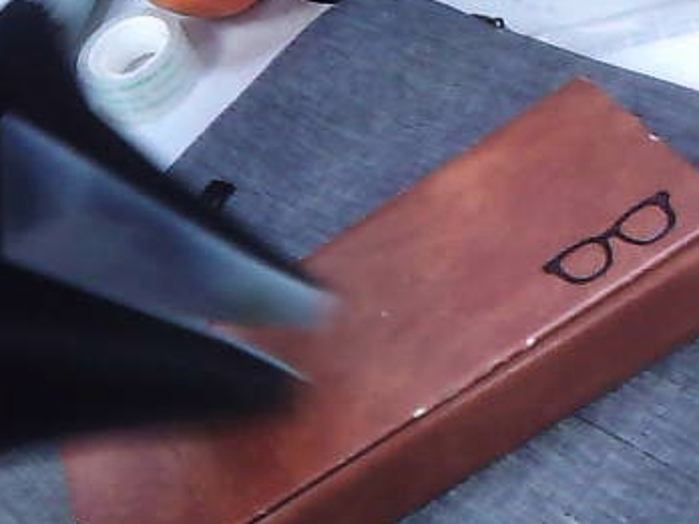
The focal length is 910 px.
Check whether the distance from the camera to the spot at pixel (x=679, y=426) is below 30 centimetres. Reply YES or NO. YES
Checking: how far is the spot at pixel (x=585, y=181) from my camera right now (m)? around 0.212 metres
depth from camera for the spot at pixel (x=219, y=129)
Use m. around 0.324 metres
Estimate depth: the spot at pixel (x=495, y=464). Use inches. around 8.4 inches
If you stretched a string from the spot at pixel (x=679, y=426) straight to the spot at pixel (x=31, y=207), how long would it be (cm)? around 14.9 centimetres
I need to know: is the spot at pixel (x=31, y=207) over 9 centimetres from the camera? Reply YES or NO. YES
